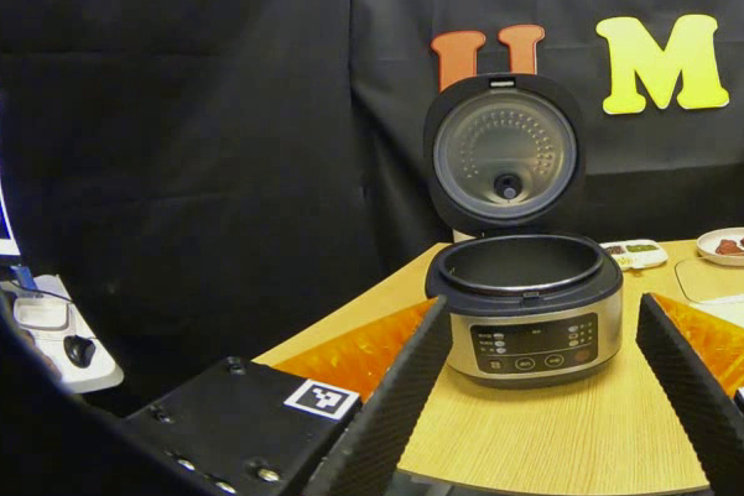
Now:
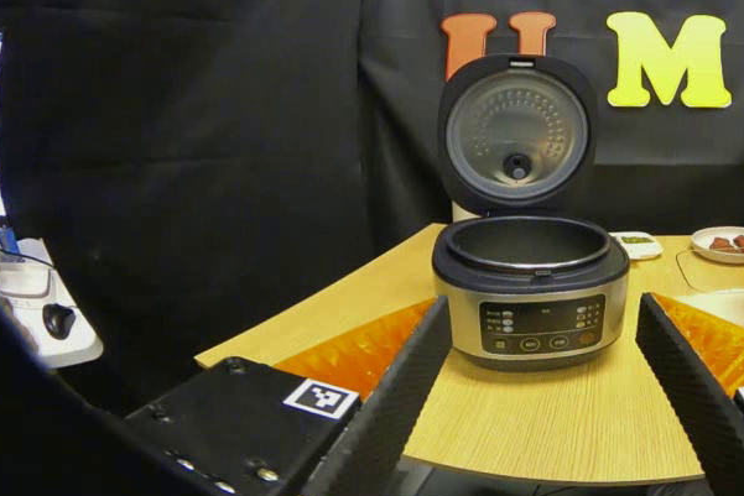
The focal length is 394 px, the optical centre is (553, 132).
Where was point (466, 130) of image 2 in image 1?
[453, 153]
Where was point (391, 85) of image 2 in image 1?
[386, 109]
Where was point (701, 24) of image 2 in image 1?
[692, 23]
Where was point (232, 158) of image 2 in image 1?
[234, 189]
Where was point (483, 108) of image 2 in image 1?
[468, 130]
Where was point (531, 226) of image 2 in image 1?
[524, 245]
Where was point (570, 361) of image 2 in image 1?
[567, 378]
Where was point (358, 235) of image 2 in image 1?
[365, 258]
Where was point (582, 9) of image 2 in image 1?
[571, 18]
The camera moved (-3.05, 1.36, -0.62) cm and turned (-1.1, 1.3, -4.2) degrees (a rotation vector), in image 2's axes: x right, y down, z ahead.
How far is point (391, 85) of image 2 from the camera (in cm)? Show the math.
Same point in image 1: (386, 109)
Lens distortion: too large to triangulate
Depth by eye ≈ 100.7 cm
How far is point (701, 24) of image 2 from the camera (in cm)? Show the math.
Same point in image 1: (692, 23)
Lens distortion: too large to triangulate
Depth by eye ≈ 101.2 cm
